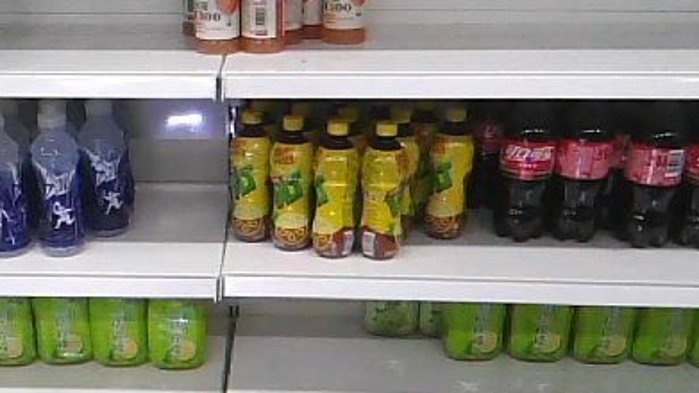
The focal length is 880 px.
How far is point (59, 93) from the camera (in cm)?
116.6
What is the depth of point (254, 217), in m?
1.362
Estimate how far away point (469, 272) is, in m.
1.270
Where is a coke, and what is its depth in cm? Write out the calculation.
Pixel: (528, 145)
Edge pixels: (500, 167), (551, 174)
Span in pixels = √((551 - 500)² + (174 - 167)²) = 51 px
Actual span ≈ 7.4 cm
Distance = focal length · actual span / span in pixels = 880 · 7.4 / 51 = 127.7 cm
